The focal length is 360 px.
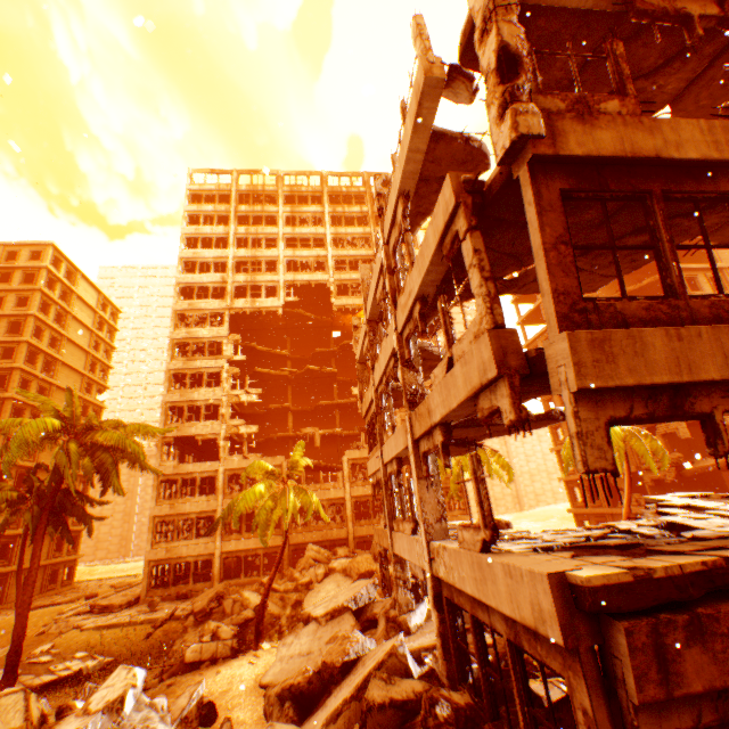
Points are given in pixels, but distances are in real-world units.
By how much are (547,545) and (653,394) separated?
142 inches

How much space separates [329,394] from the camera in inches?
1761

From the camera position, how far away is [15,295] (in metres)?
38.8

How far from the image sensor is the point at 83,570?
52250mm

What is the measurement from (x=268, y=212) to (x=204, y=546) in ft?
108

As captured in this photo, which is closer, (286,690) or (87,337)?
(286,690)

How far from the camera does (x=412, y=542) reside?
9.94 meters

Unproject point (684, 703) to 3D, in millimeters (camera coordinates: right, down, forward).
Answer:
(3147, 3337, 3590)

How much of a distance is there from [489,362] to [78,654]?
23234 millimetres

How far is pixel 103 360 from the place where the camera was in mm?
49750

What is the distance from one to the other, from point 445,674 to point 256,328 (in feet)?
120

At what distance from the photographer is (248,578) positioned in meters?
27.0

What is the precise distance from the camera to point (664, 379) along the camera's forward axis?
4.20 meters

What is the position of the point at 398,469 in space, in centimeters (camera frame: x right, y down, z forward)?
(113, 353, 1221)

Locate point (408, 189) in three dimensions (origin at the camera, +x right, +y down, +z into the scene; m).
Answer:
(1.16, -4.61, 9.62)

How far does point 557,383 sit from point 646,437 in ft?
79.7

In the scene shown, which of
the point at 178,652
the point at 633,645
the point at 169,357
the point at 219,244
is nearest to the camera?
the point at 633,645

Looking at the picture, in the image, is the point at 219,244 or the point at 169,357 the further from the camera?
the point at 219,244

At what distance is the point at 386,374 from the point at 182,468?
23796mm

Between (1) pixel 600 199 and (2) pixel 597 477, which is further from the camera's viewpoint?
(2) pixel 597 477

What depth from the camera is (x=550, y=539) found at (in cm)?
707

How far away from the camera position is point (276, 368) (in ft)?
142

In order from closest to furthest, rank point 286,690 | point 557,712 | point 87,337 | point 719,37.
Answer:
point 557,712 < point 719,37 < point 286,690 < point 87,337
